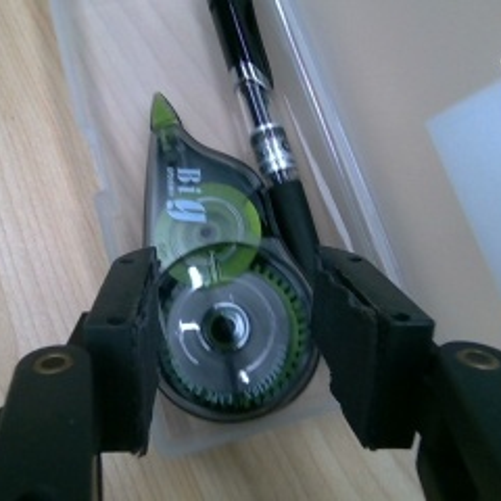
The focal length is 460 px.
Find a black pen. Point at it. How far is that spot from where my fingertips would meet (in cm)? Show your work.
Where the fingertips would meet: pixel (233, 276), depth: about 11.2 cm
Black pen: pixel (230, 21), depth: about 15.2 cm
Ahead = object depth - fingertip depth = 15.2 - 11.2 = 4.0 cm
Right of the fingertips: about 0.2 cm
Down from the fingertips: about -8.3 cm
Distance = sqrt(ahead^2 + right^2 + down^2) = sqrt(4.0^2 + 0.2^2 + (-8.3)^2) = 9.2 cm
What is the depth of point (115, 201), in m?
0.149
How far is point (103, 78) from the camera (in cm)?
16.0
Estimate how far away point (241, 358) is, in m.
0.101
